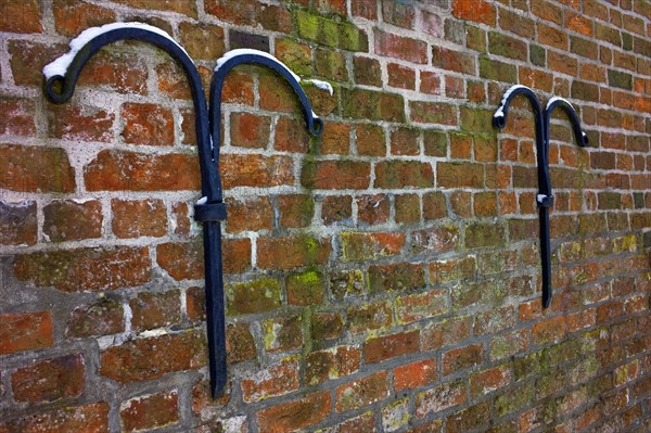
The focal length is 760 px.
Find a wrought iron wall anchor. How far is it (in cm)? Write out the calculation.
Location: (206, 143)
Endpoints: (138, 23), (222, 391)
Apparent span = sqrt((222 - 138)^2 + (391 - 23)^2) = 377 px
True span: about 62.9 cm
Distance from the camera = focal length * true span / apparent span = 760 * 62.9 / 377 = 126.8 cm
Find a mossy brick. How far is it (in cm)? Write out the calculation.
Location: (330, 32)
Endpoints: (294, 18), (368, 45)
Apparent span = sqrt((368 - 294)^2 + (45 - 18)^2) = 79 px
True span: about 15.1 cm
Distance from the camera = focal length * true span / apparent span = 760 * 15.1 / 79 = 145.3 cm
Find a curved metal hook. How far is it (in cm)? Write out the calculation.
Location: (137, 34)
Endpoints: (72, 42), (206, 118)
Apparent span = sqrt((206 - 72)^2 + (118 - 42)^2) = 154 px
True span: about 23.7 cm
Distance from the camera = focal length * true span / apparent span = 760 * 23.7 / 154 = 117.0 cm
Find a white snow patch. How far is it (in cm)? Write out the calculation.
Location: (91, 35)
Endpoints: (43, 67), (166, 32)
Apparent span = sqrt((166 - 43)^2 + (67 - 32)^2) = 128 px
True span: about 19.2 cm
Distance from the camera = focal length * true span / apparent span = 760 * 19.2 / 128 = 114.0 cm
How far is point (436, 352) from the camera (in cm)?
164.4
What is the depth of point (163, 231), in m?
1.25
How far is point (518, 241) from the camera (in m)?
1.84
